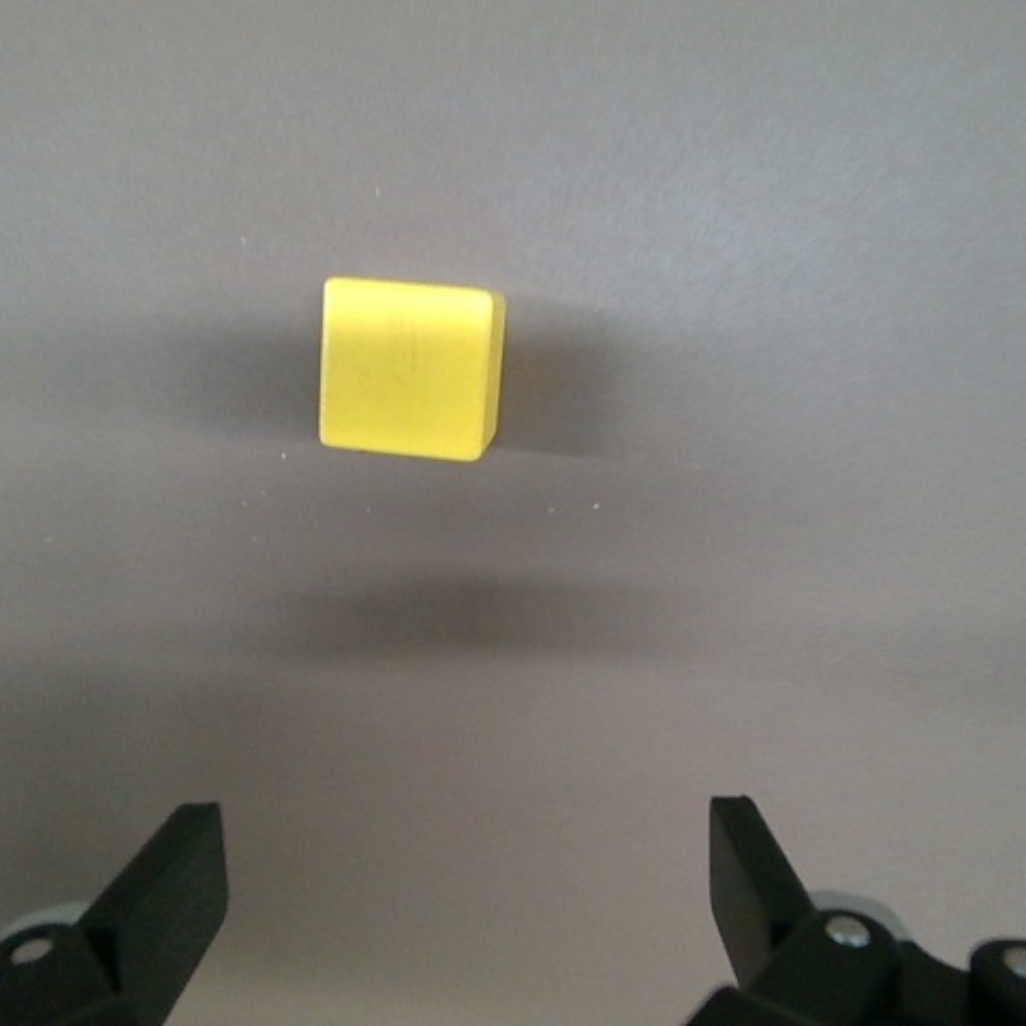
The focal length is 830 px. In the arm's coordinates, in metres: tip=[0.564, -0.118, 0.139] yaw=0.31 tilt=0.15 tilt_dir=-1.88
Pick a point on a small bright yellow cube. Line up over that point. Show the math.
Small bright yellow cube: at (411, 351)
Where the gripper would land: (522, 585)
Error right in the image ≈ -0.029 m
Error up in the image ≈ 0.087 m
Image right, in the arm's axes = (cos(yaw), sin(yaw)) = (cos(0.31), sin(0.31)) = (0.952, 0.305)
Image up, in the arm's axes = (-sin(yaw), cos(yaw)) = (-0.305, 0.952)
Move = error right · image right + error up · image up = -0.029 · (0.952, 0.305) + 0.087 · (-0.305, 0.952) = (-0.054, 0.074) m
New position = tip + move = (0.564, -0.118) + (-0.054, 0.074) = (0.510, -0.044) m
Length of the move = √((-0.054)² + 0.074²) = 0.092 m
Lined up to begin with (within 0.02 m)? 0.092 ≥ 0.02, so no
